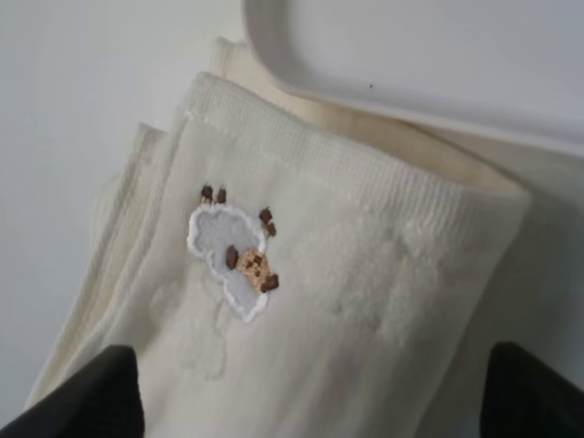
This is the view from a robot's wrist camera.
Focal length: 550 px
In the actual world, the point at (331,171) is how far from the point at (53,102)?
Answer:
0.175 m.
Give the depth of the point at (53,102) relative to the camera.
Answer:
0.260 m.
The point at (291,101) vs the point at (309,386): is the first one nearer the camera? Return a boolean.
Answer:
False
Tell me the distance from the viewpoint to the point at (331,171).
Answer:
0.141 m.
Estimate how far from the lens the point at (111,267) is.
Answer:
0.188 m.
State how much farther from the camera the point at (22,386) is than the point at (445,119).
Answer:
0.156 m.
